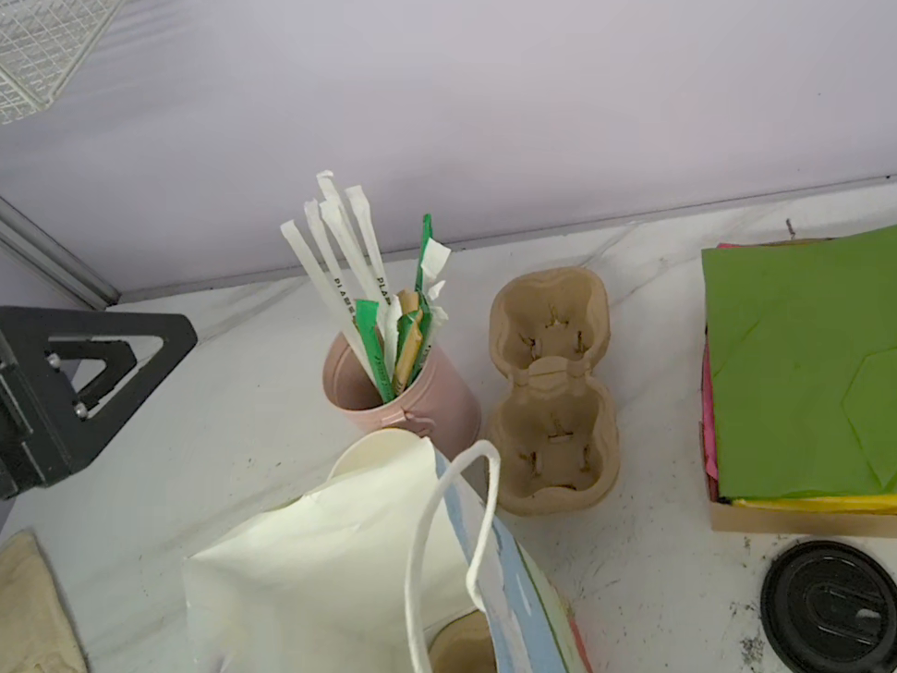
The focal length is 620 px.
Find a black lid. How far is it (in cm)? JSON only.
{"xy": [830, 598], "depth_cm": 40.9}
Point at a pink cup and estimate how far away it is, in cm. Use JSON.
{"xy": [436, 409], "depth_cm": 49.6}
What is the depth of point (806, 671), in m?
0.399
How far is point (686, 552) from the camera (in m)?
0.465
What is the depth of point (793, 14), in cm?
48.6
